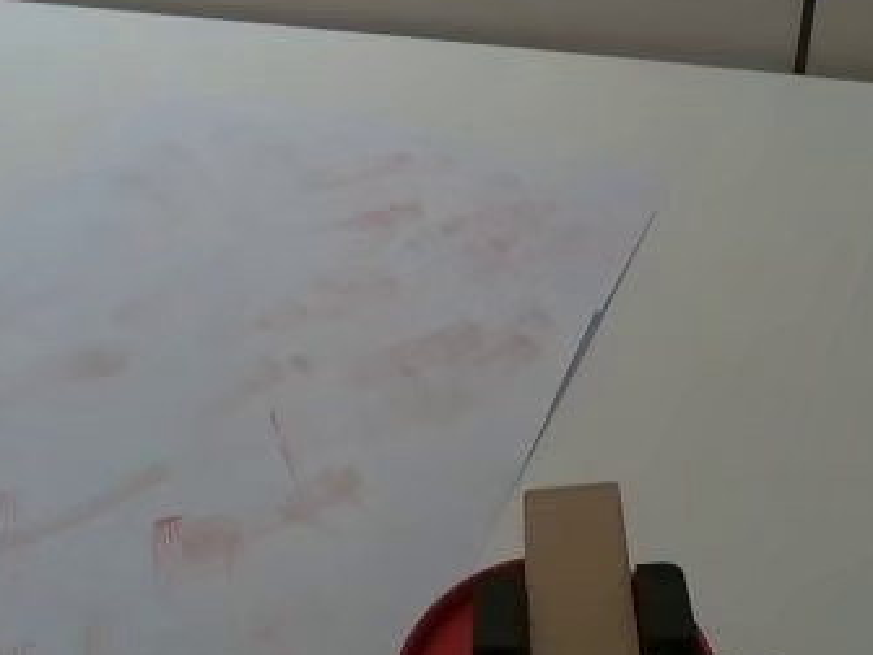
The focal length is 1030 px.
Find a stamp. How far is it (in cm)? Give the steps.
Location: (580, 627)
Opposite edges: (528, 645), (639, 639)
Size in pixels = √((639 − 528)² + (645 − 639)²) = 111 px
Physical size ≈ 1.8 cm
Depth = focal length × physical size / size in pixels = 1030 × 1.8 / 111 = 16.7 cm
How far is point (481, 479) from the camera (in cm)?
25.1
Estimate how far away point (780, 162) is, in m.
0.361
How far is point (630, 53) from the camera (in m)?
0.432
